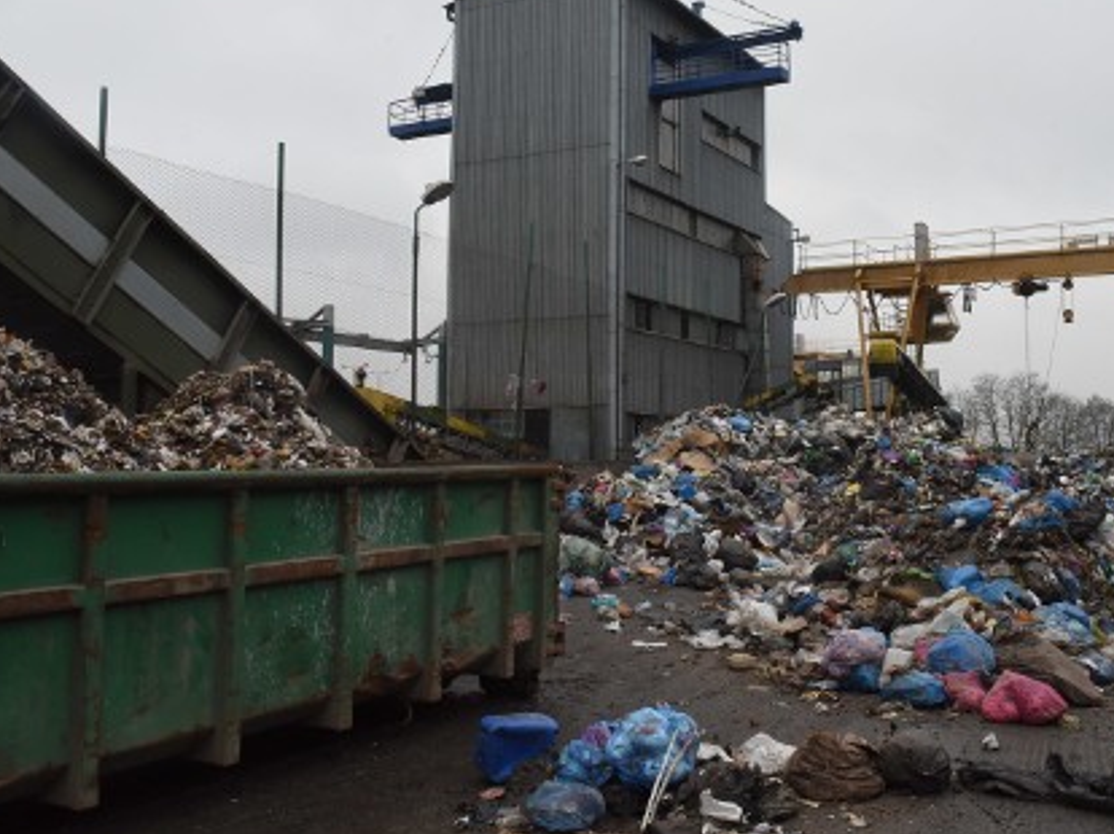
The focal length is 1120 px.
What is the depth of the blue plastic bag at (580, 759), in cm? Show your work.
Edge pixels: (555, 769), (612, 768)
Actual size ≈ 22.8 cm
Apparent size = √((612 − 555)² + (769 − 768)²) = 57 px
Distance from the camera = focal length × actual size ÷ apparent size = 1120 × 22.8 ÷ 57 = 448.0 cm
